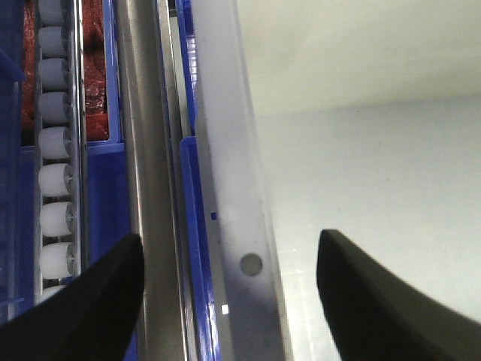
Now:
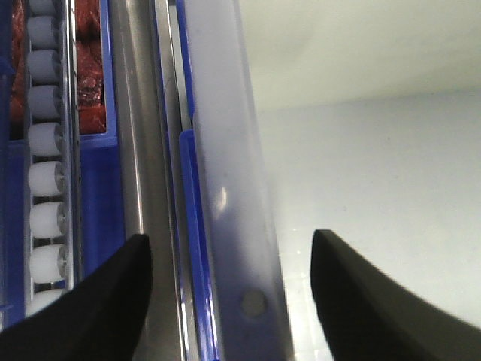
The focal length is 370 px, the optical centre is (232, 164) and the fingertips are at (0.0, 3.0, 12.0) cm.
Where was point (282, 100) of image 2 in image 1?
[279, 106]
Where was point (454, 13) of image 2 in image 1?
[435, 27]
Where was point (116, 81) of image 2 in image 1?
[122, 89]
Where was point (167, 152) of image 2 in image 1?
[170, 157]
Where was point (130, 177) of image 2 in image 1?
[135, 180]
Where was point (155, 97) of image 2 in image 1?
[158, 104]
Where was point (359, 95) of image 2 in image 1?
[351, 102]
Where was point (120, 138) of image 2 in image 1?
[126, 141]
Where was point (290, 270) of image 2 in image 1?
[286, 266]
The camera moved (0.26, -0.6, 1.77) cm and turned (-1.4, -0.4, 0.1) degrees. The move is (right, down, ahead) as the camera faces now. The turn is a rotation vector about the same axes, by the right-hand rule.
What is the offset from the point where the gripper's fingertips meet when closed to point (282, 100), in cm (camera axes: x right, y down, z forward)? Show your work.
Same point in image 1: (279, 106)
Lens distortion: small
With the camera's turn undone = (279, 106) rotated by (1.4, 0.4, -0.1) degrees = (282, 97)
Parallax in y = 97 - 100 = -3 px, too small to triangulate
Estimated depth ≈ 31.3 cm
Right of the camera = (x - centre x) * depth / focal length = (282 - 232) * 31.3 / 370 = 4.2 cm
Down from the camera = (y - centre y) * depth / focal length = (100 - 164) * 31.3 / 370 = -5.4 cm
From the fingertips = (right, down, depth) - fingertips = (4.2, -5.4, 31.3) - (0.0, 3.0, 12.0) = (4.2, -8.4, 19.3) cm
Would the fingertips close on that exact spot? no
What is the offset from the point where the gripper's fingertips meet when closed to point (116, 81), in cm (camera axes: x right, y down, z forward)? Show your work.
Same point in image 1: (122, 89)
Lens distortion: small
With the camera's turn undone = (122, 89) rotated by (1.4, 0.4, -0.1) degrees = (124, 80)
Parallax in x = 124 - 116 = 8 px, too small to triangulate
Estimated depth ≈ 31.6 cm
Right of the camera = (x - centre x) * depth / focal length = (116 - 232) * 31.6 / 370 = -9.9 cm
Down from the camera = (y - centre y) * depth / focal length = (81 - 164) * 31.6 / 370 = -7.1 cm
From the fingertips = (right, down, depth) - fingertips = (-9.9, -7.1, 31.6) - (0.0, 3.0, 12.0) = (-9.9, -10.1, 19.6) cm
Would the fingertips close on that exact spot? no
